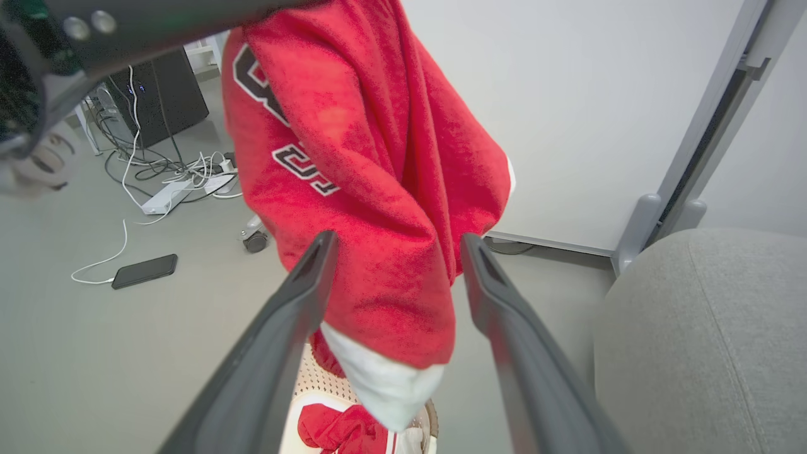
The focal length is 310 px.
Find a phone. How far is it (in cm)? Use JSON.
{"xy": [152, 268], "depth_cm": 85.0}
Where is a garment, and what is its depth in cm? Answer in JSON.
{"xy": [374, 162], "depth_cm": 10.6}
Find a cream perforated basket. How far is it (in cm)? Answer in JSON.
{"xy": [320, 388], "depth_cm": 53.7}
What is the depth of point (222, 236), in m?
0.96
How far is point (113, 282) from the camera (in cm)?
81.2
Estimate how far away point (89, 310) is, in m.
0.74
